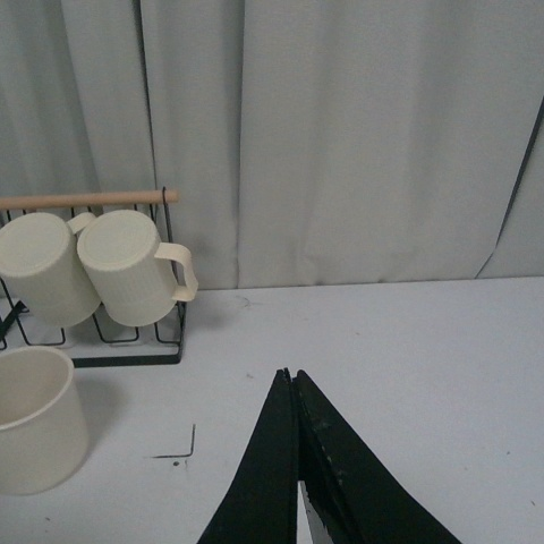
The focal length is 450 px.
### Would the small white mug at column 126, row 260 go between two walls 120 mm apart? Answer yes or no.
Yes.

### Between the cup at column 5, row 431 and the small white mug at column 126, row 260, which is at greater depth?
The small white mug.

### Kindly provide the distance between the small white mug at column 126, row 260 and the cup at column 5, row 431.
165 mm.

